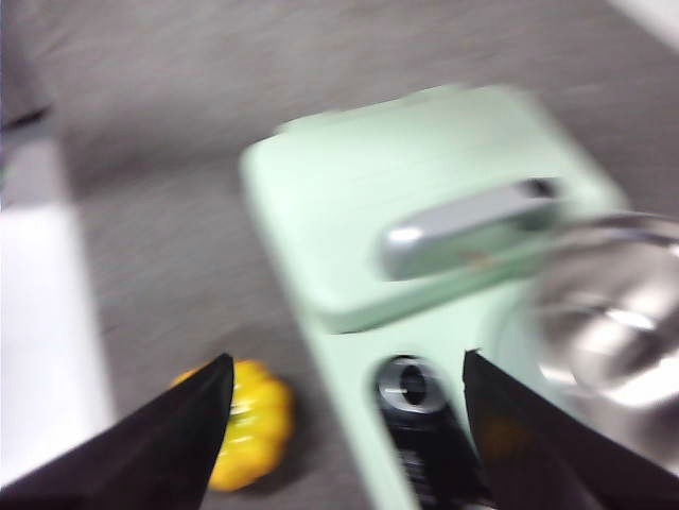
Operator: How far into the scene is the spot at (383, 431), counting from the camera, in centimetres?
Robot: Maybe 29.1 cm.
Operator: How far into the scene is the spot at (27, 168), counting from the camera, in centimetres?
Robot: Maybe 45.2 cm.
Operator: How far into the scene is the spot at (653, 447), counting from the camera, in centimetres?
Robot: Maybe 28.6 cm.
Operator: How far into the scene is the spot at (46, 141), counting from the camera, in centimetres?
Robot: Maybe 47.2 cm.
